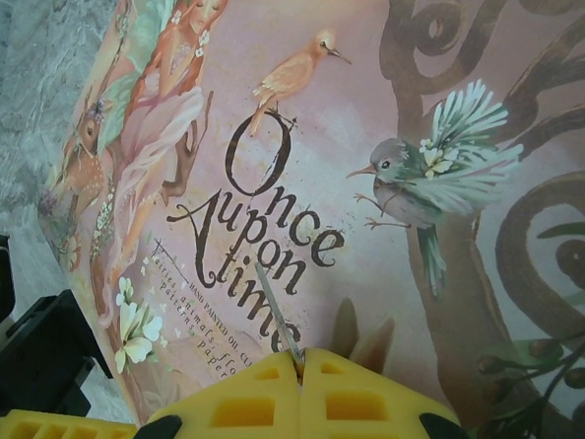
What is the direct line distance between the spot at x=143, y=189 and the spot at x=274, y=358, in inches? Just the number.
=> 4.0
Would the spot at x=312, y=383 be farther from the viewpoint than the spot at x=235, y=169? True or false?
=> False
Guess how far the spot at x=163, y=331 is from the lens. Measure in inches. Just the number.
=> 5.4
